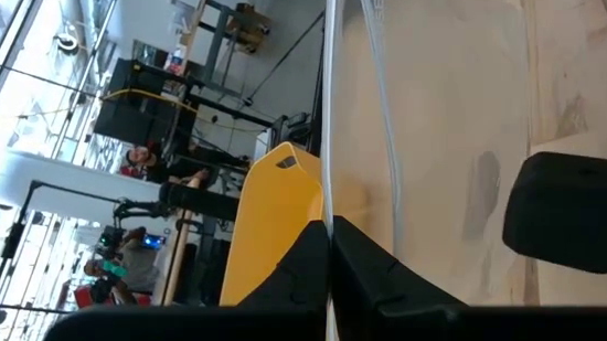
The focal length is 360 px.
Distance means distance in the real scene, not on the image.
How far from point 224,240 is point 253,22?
9.760 ft

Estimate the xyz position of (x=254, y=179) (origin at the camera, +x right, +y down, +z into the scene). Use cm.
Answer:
(-7.6, 1.4, 54.7)

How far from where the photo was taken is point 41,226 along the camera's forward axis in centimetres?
301.5

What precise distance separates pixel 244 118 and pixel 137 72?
94.0cm

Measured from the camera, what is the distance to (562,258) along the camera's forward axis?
0.130m

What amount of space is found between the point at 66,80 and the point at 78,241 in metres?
1.883

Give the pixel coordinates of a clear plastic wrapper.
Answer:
(433,118)

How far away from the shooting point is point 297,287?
0.209ft

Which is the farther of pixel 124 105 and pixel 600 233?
pixel 124 105

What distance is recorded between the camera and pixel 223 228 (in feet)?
8.169

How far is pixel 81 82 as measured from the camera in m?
3.967

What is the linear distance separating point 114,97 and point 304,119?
1.395 meters

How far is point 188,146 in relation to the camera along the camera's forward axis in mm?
2804

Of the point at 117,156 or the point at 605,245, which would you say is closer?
the point at 605,245

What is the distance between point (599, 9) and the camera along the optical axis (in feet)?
0.908

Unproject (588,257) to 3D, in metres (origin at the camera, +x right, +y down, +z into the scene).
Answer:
(0.099, 0.030, 0.126)

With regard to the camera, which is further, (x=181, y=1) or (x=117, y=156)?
(x=181, y=1)

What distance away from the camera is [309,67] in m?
3.086
